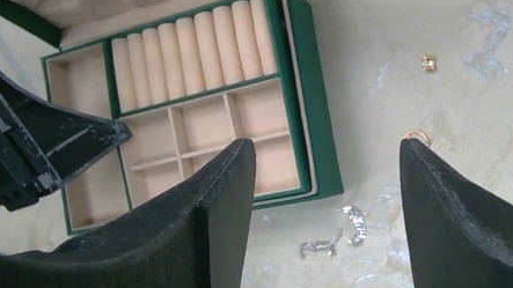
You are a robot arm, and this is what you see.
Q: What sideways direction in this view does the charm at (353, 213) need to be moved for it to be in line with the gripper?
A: left
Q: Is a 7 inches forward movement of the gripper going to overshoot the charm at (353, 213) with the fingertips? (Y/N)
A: Y
